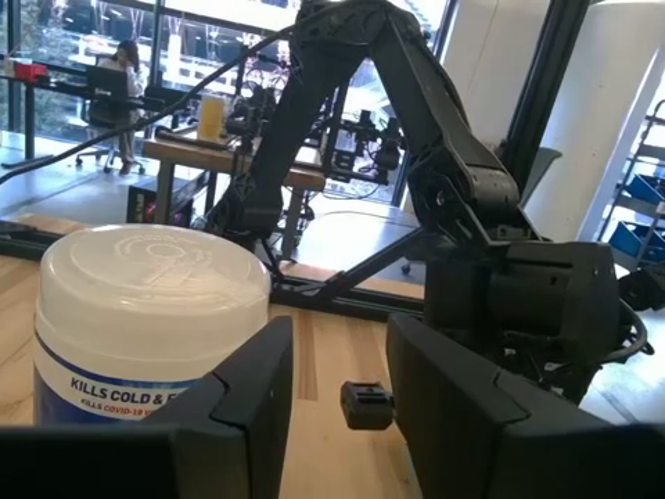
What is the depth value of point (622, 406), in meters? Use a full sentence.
The distance between the lens and point (622, 406) is 2.340 m.

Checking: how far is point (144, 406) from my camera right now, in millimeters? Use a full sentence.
Point (144, 406) is at a depth of 174 mm.

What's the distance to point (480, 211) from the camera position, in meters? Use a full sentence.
The estimated depth of point (480, 211) from the camera is 0.339 m.

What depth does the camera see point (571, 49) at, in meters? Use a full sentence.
From the lens, point (571, 49) is about 0.585 m away.

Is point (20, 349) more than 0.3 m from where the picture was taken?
yes

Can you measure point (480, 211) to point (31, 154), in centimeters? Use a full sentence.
distance from point (480, 211) to point (31, 154) is roughly 457.6 cm

